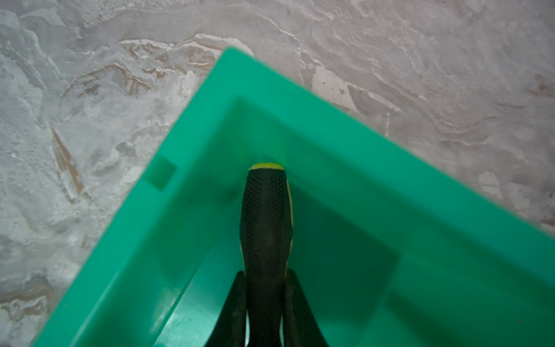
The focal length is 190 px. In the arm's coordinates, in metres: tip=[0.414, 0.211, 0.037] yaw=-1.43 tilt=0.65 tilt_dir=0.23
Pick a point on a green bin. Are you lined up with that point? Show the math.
Green bin: at (419, 266)
Going straight down, the gripper lands at: (265, 267)
Offset right in the picture: about 0.090 m
Offset up in the picture: about 0.000 m
Picture right, in the arm's axes = (cos(yaw), sin(yaw)) = (cos(-1.43), sin(-1.43)) = (0.140, -0.990)
Picture up, in the arm's axes = (-sin(yaw), cos(yaw)) = (0.990, 0.140)
Move = offset right * picture right + offset up * picture up = 0.090 * (0.140, -0.990) + 0.000 * (0.990, 0.140) = (0.013, -0.089) m
Target = tip + move = (0.414, 0.211) + (0.013, -0.089) = (0.427, 0.122) m
Distance to move = sqrt(0.013^2 + (-0.089)^2) = 0.090 m
Lined up (within 0.02 m)? 0.090 >= 0.02, so no
